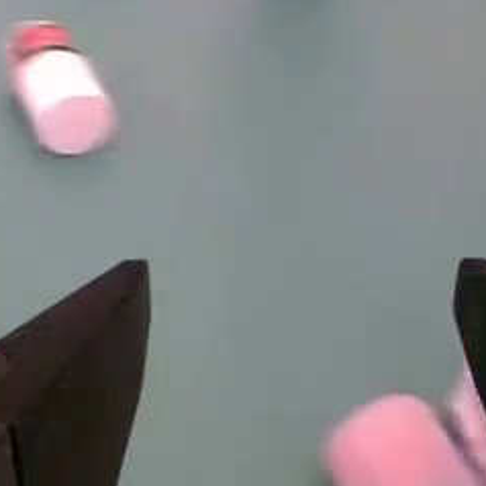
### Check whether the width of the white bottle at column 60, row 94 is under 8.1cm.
yes

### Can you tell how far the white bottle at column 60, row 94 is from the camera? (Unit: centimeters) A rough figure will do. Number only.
28

